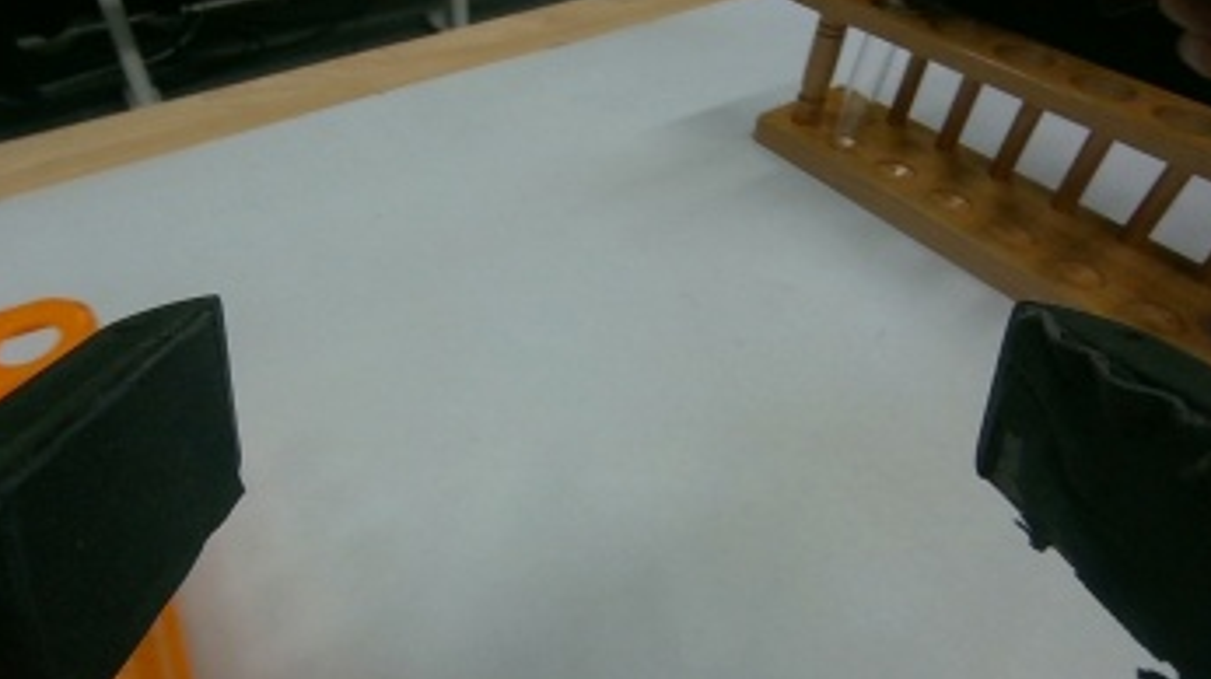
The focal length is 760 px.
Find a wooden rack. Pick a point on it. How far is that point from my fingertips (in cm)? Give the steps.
Where the fingertips would meet: at (600, 349), depth ≈ 11.4 cm
Wooden rack: at (1016, 229), depth ≈ 33.0 cm
Ahead = object depth - fingertip depth = 33.0 - 11.4 = 21.6 cm
Right of the fingertips ≈ 20.1 cm
Down from the fingertips ≈ -3.8 cm
Total distance = sqrt(ahead^2 + right^2 + down^2) = sqrt(21.6^2 + 20.1^2 + (-3.8)^2) = 29.7 cm
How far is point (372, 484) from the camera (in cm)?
24.7
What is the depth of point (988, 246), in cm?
32.1
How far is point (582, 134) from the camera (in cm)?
40.9
